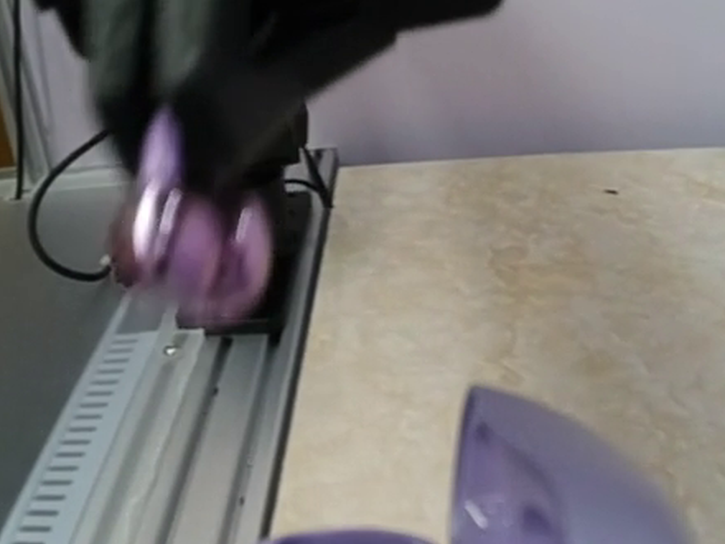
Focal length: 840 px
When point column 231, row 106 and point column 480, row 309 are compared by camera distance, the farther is point column 480, row 309.
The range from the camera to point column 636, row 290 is 52.6 centimetres.
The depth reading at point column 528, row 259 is 57.4 centimetres.
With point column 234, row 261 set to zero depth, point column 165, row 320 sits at 43.3 centimetres.
